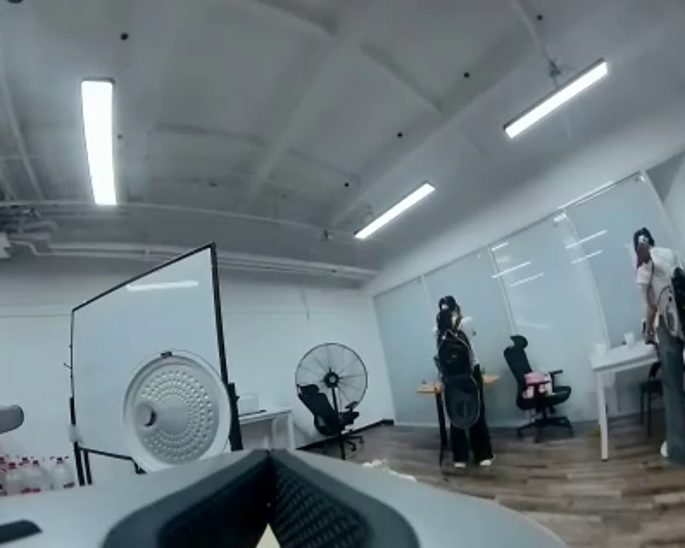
Point to any lid. If something is missing from the image, reply "null".
x=175, y=411
Give me the range from the camera to the point at x=247, y=190. A rough figure will do. Spell it out.
Three hundred fifty-five centimetres.
